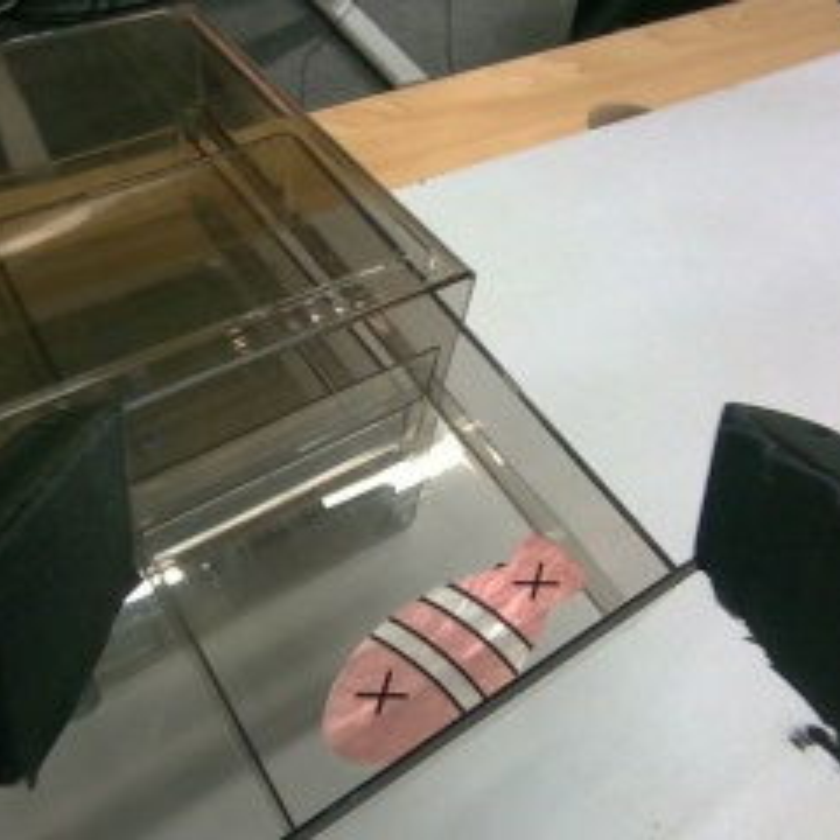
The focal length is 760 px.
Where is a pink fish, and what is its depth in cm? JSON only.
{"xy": [446, 652], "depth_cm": 13.8}
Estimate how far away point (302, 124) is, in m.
0.18
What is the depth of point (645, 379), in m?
0.28
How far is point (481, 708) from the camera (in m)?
0.11
